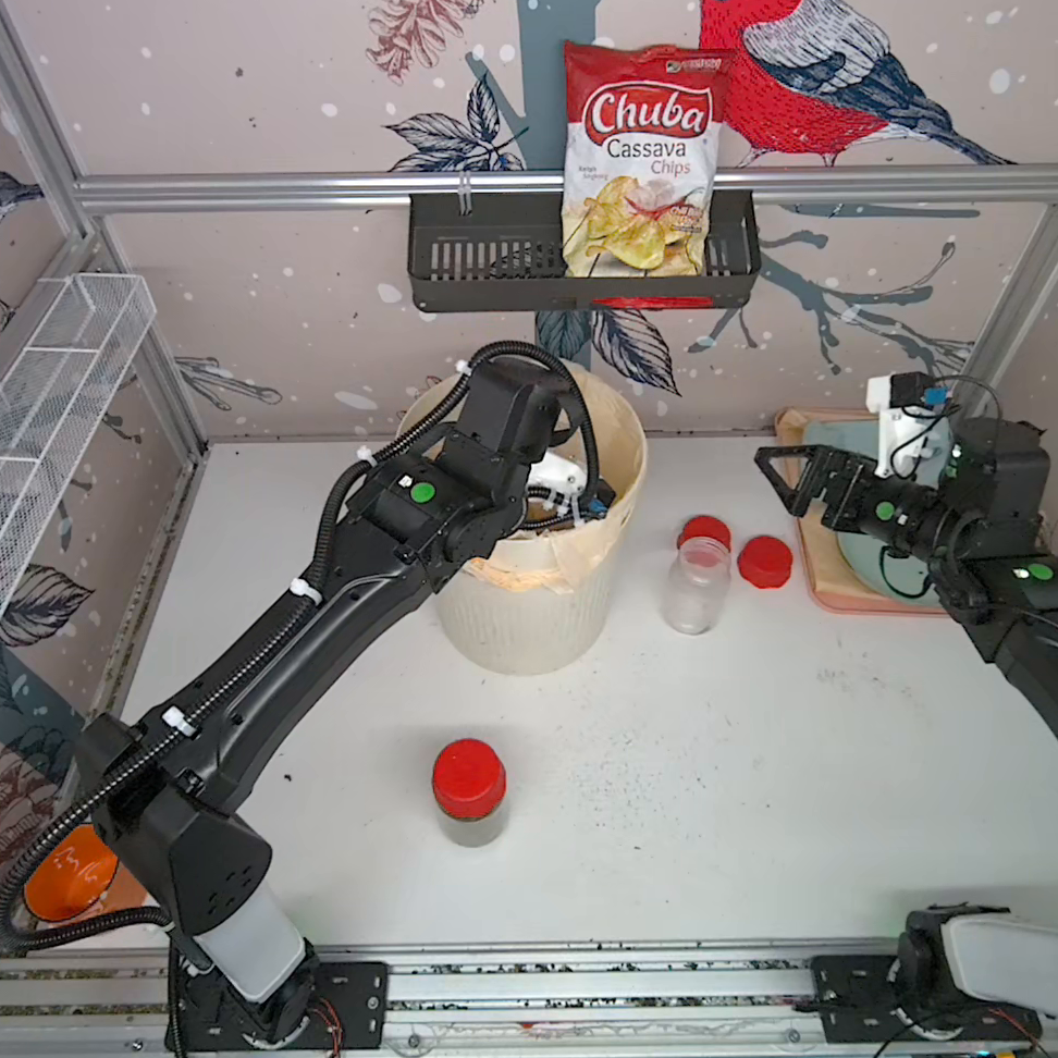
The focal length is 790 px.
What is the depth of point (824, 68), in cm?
89.3
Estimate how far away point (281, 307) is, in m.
1.111
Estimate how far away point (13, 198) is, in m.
0.882
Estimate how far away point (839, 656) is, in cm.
100.1
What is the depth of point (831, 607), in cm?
103.0
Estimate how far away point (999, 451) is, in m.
0.566
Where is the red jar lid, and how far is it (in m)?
(706, 525), 1.132 m
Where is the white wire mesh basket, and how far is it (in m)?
(14, 437), 0.811 m
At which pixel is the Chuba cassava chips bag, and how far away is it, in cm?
(640, 122), 85.8 cm
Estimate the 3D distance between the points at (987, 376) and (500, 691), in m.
0.849
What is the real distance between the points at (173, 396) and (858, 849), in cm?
109.5
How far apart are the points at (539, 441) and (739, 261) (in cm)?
53.4
